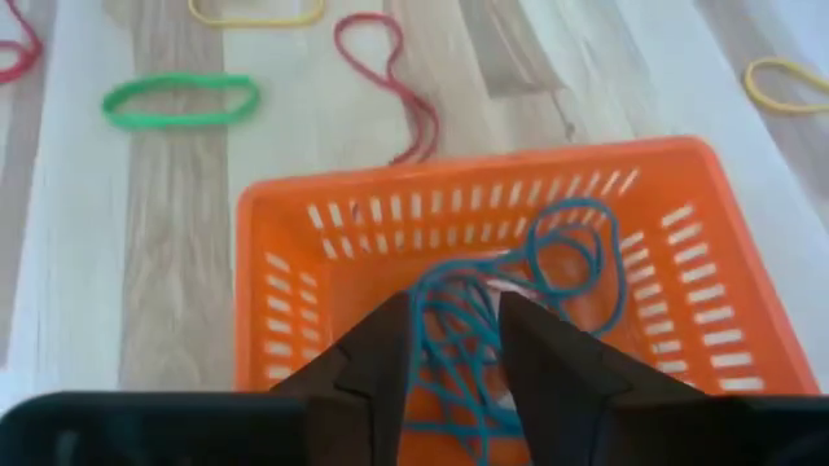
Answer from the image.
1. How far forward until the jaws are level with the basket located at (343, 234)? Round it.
2 in.
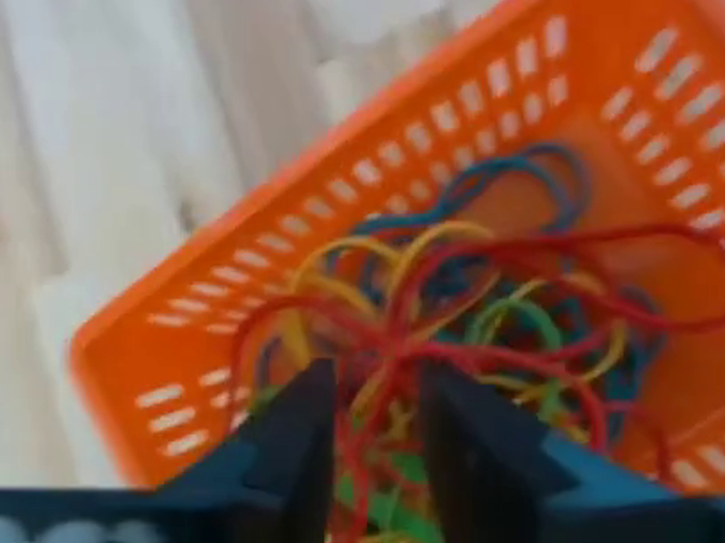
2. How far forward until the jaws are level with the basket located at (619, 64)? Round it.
2 in.
